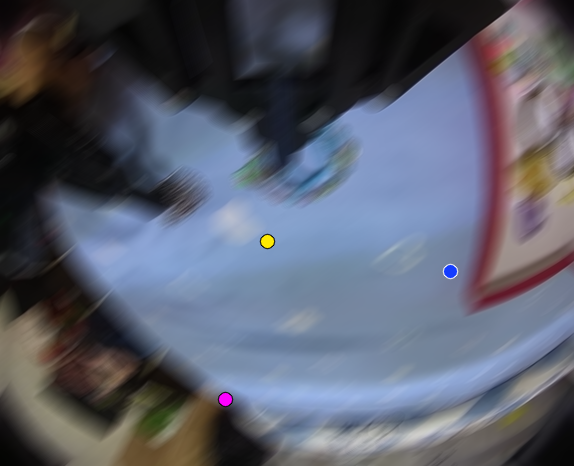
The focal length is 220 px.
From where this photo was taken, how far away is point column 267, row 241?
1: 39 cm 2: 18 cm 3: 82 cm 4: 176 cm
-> 2
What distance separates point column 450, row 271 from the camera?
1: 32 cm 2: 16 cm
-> 2
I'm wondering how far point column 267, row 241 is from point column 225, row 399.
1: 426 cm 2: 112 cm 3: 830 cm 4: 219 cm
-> 4
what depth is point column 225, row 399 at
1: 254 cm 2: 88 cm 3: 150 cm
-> 3
